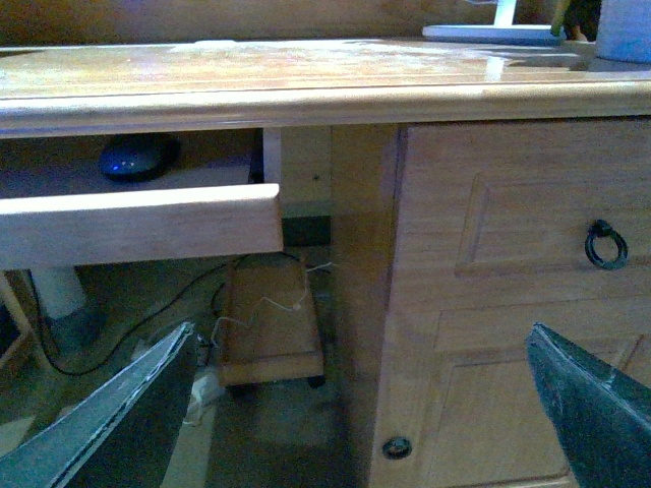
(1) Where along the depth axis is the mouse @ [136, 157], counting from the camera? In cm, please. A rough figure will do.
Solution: 31 cm.
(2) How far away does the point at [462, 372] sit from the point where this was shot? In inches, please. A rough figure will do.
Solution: Estimated at 19 in.
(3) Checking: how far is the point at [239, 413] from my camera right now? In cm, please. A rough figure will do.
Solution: I'd say 93 cm.
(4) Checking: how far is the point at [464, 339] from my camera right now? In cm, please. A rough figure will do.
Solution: The point at [464, 339] sits about 46 cm away.
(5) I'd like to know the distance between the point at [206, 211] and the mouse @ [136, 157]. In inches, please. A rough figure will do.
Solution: Approximately 4 in.
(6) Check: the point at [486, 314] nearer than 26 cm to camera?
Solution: no
